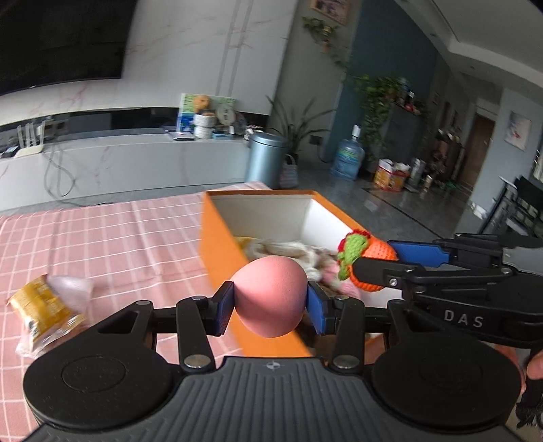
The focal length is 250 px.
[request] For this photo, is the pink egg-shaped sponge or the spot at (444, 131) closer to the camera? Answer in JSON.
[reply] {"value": "pink egg-shaped sponge"}
